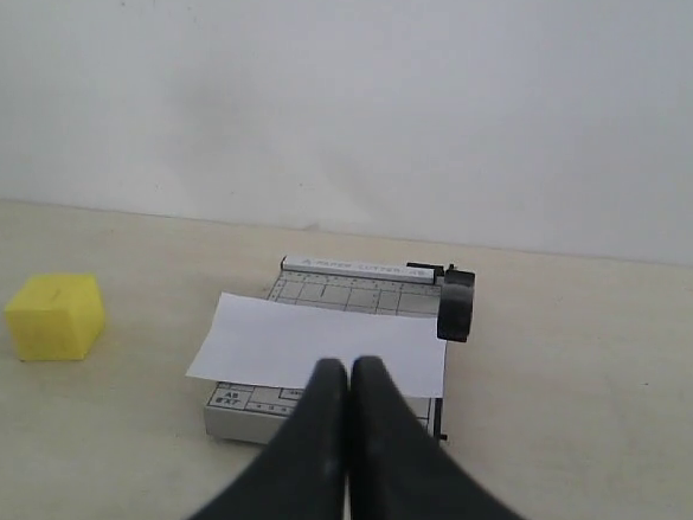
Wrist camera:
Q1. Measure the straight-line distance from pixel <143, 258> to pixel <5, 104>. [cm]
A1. Around 29.4 cm.

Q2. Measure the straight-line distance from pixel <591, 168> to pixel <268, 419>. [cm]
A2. Around 44.9 cm.

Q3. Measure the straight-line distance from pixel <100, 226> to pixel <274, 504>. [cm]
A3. Around 80.7 cm.

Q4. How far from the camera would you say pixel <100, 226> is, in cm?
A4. The depth is 80.3 cm.

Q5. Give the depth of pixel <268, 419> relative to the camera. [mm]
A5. It's about 453 mm away.

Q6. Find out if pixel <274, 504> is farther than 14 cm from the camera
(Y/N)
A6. N

